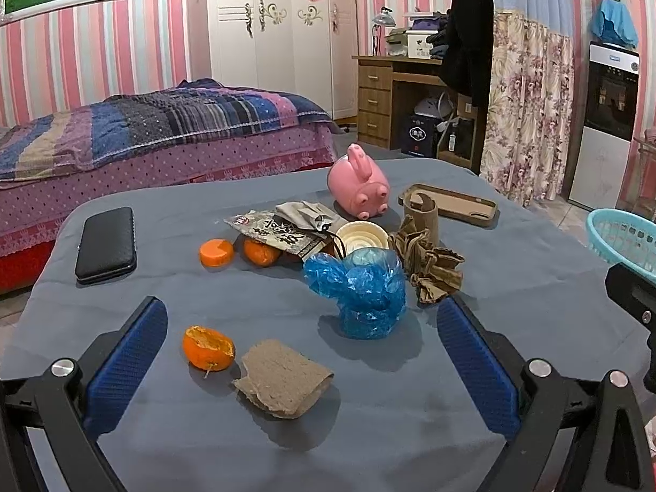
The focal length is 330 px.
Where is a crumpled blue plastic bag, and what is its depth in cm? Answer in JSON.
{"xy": [361, 290], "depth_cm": 24.9}
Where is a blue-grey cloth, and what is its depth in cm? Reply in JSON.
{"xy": [246, 466], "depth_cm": 16.0}
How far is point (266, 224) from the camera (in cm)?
39.2
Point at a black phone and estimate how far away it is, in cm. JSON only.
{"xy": [106, 243], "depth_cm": 37.2}
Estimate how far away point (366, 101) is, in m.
2.587
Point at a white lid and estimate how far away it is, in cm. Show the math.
Location: (360, 235)
Edges: (339, 239), (387, 232)
Size in pixels = sqrt((387 - 339)**2 + (239 - 232)**2) = 49 px
Actual size ~ 5.4 cm
Distance = focal length * actual size / size in pixels = 330 * 5.4 / 49 = 36.4 cm
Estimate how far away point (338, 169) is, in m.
0.451
